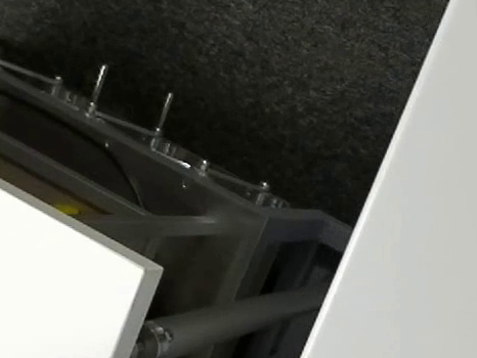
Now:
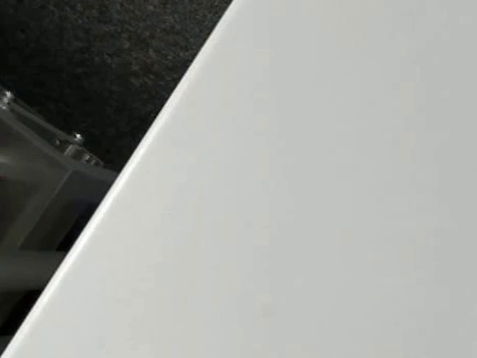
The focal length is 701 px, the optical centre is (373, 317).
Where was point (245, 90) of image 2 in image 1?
[435, 162]
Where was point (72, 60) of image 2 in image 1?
[246, 116]
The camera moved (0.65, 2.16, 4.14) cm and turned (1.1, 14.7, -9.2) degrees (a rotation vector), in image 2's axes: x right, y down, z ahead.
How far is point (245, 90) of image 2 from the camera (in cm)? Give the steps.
Same point in image 1: (435, 162)
Lens distortion: small
Corrected for the turn = (435, 162) rotated by (-1.1, -14.7, 9.2) degrees = (278, 173)
Parallax in y = 173 - 90 = 83 px
Pixels from centre = 173 - 317 = -144 px
Depth = (focal length · move down - pixels from centre · move ahead) / parallax = (701 · 2.16 - (-144) · 4.14) / 83 = (1514.16 - (-596.16)) / 83 = 2110.32 / 83 = 25.4 cm
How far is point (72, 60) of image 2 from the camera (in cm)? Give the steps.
Same point in image 1: (246, 116)
Lens distortion: small
Corrected for the turn = (246, 116) rotated by (-1.1, -14.7, 9.2) degrees = (86, 81)
Parallax in y = 81 - 60 = 21 px
Pixels from centre = 81 - 317 = -236 px
Depth = (focal length · move down - pixels from centre · move ahead) / parallax = (701 · 2.16 - (-236) · 4.14) / 21 = (1514.16 - (-977.04)) / 21 = 2491.2 / 21 = 118.6 cm
